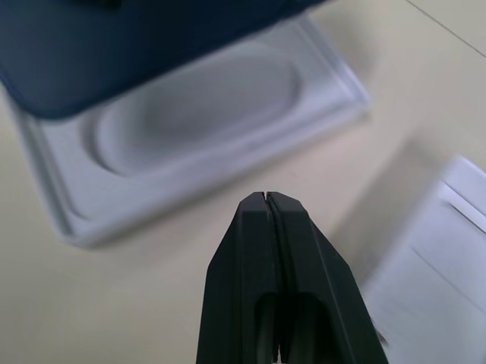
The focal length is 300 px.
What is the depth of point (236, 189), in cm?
16.7
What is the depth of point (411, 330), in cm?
14.8
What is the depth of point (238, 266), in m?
0.06
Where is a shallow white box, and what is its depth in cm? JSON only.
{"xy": [115, 164], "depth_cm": 16.4}
